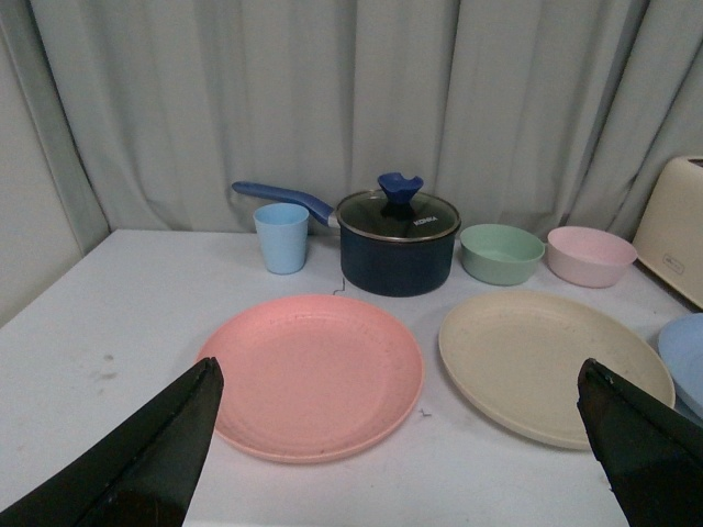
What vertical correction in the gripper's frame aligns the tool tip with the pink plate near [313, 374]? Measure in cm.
25.1 centimetres down
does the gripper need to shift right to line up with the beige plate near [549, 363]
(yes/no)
yes
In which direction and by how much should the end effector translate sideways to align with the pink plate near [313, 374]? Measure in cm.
4.7 centimetres left
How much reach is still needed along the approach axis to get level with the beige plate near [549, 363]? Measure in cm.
27.7 centimetres
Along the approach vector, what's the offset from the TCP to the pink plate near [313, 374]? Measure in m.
0.261 metres
